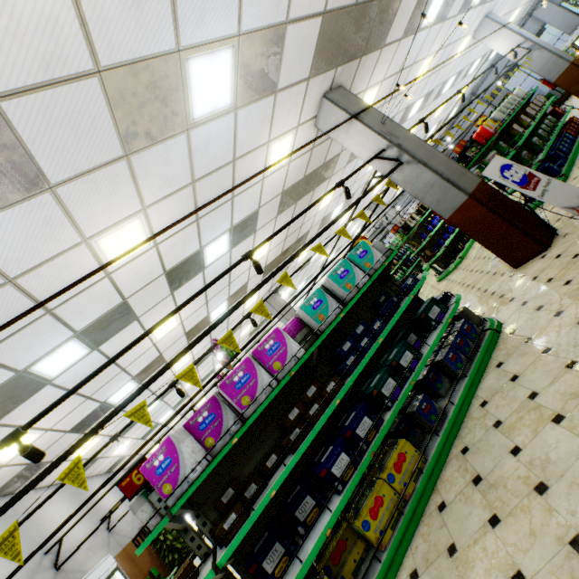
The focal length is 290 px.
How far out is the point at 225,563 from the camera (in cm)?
248

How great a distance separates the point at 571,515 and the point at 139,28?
5.07 m

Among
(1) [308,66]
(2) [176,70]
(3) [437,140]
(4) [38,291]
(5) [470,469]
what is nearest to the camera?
(5) [470,469]

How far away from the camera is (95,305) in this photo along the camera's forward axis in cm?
476

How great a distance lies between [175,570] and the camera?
374 inches

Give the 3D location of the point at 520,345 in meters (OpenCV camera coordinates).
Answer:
(2.89, 0.69, 3.62)

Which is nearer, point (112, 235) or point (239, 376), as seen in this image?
point (239, 376)

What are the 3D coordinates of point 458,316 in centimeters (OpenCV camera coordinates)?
(271, 43, 464)

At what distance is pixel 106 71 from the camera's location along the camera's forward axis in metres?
2.70

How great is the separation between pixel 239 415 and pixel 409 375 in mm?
2167

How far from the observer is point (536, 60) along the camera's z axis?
10516 millimetres

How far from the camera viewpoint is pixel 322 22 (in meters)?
4.44

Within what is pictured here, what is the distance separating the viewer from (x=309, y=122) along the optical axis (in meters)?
6.14

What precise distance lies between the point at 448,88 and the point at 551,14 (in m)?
8.99

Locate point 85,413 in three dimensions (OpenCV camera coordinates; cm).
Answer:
(-505, 308, 717)

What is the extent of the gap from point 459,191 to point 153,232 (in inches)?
212

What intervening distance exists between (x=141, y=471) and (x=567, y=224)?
721 centimetres

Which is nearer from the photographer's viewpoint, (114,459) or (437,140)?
(437,140)

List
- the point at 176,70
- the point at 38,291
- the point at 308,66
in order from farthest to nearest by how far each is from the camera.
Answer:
the point at 308,66 > the point at 38,291 > the point at 176,70

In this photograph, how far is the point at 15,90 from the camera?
7.58 ft

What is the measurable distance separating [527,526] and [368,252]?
3.37 meters

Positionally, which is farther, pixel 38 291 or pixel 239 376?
pixel 38 291

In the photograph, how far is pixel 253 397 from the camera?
126 inches
